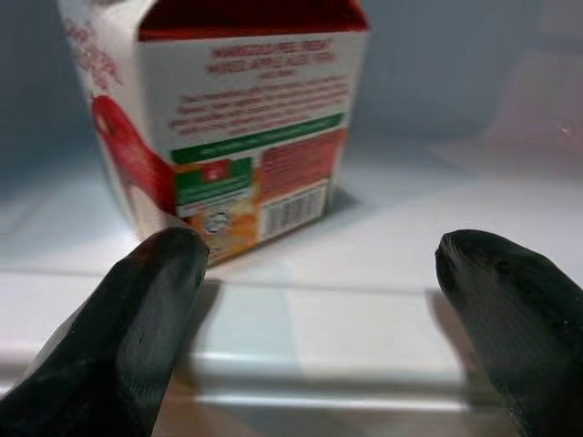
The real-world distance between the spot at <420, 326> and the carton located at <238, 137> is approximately 8 centimetres.
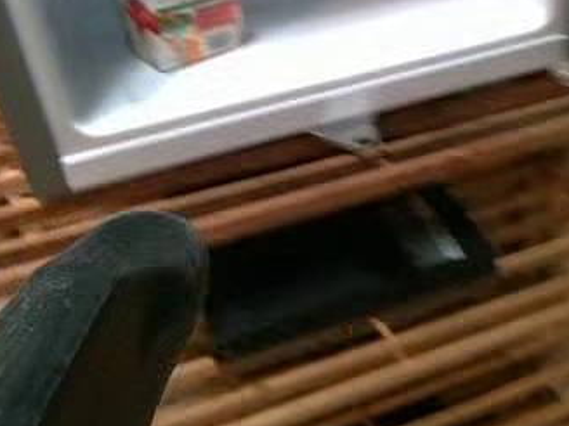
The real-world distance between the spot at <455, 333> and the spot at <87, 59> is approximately 36 centimetres.
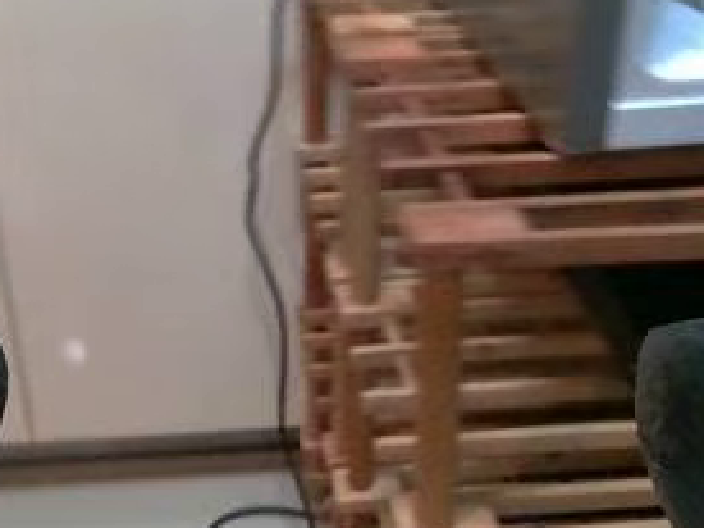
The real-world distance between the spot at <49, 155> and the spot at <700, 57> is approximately 59 centimetres.
